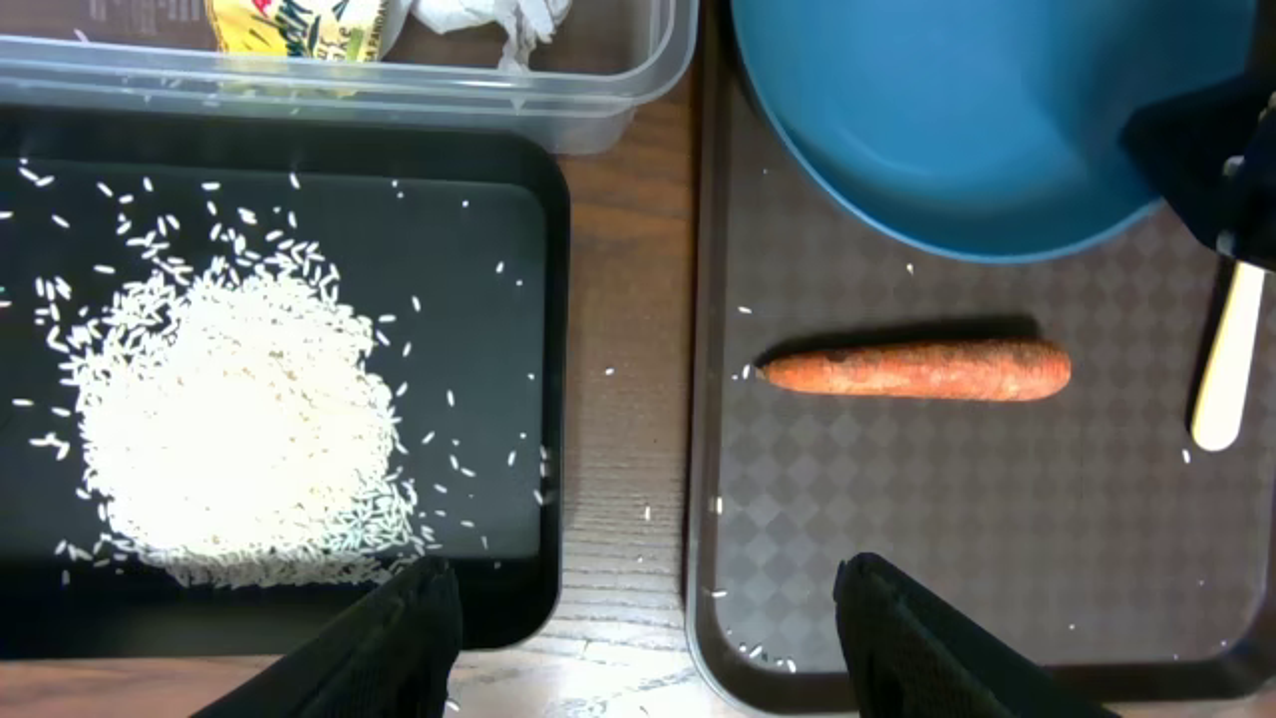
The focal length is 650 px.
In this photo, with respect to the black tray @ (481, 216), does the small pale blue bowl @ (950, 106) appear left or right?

Right

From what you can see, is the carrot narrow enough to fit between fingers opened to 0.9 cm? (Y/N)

N

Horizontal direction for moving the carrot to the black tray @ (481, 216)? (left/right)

Left

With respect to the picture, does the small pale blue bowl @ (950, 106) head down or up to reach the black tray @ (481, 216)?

Down

